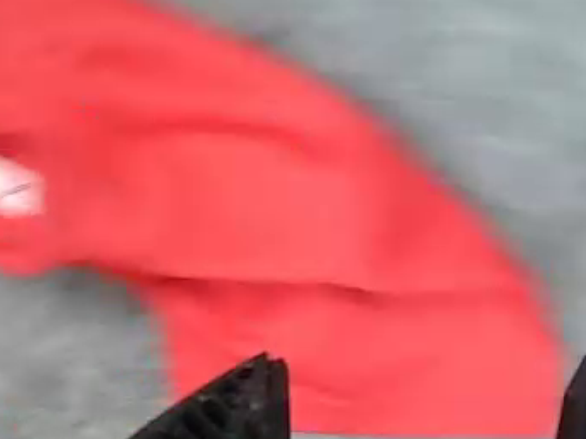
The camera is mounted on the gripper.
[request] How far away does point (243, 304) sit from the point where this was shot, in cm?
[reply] The range from the camera to point (243, 304) is 21.6 cm.
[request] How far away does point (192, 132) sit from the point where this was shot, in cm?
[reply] The range from the camera to point (192, 132) is 20.7 cm.
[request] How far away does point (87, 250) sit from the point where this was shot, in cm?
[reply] The range from the camera to point (87, 250) is 21.1 cm.
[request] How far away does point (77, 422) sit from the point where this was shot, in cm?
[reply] The range from the camera to point (77, 422) is 23.2 cm.
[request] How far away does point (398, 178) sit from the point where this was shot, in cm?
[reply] The range from the camera to point (398, 178) is 20.2 cm.
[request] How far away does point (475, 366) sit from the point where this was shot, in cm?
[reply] The range from the camera to point (475, 366) is 21.6 cm.
